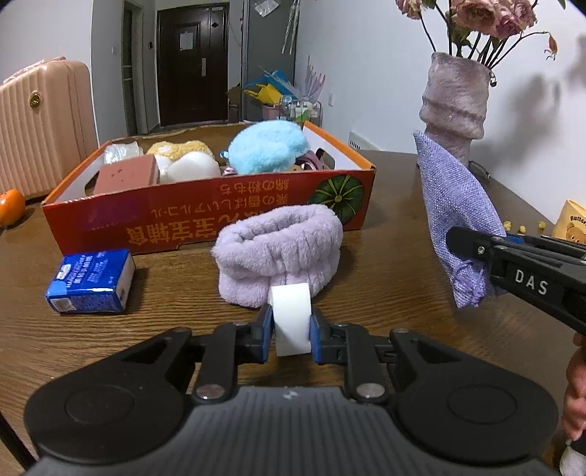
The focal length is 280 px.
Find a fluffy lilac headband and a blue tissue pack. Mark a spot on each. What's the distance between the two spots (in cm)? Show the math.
Fluffy lilac headband: pixel (285, 245), depth ≈ 17.7 cm
Blue tissue pack: pixel (88, 281), depth ≈ 16.4 cm
Offset across the image ≈ 15.2 cm
Depth offset = 17.7 - 16.4 = 1.3 cm
Straight-line distance = √(offset across the image² + depth offset²) = √(15.2² + 1.3²) = 15.3 cm
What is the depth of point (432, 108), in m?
0.41
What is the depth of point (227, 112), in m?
4.17
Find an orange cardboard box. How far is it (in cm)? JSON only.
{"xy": [163, 217], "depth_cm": 21.8}
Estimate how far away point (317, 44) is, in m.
1.70
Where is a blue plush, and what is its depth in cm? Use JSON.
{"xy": [269, 146], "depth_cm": 25.1}
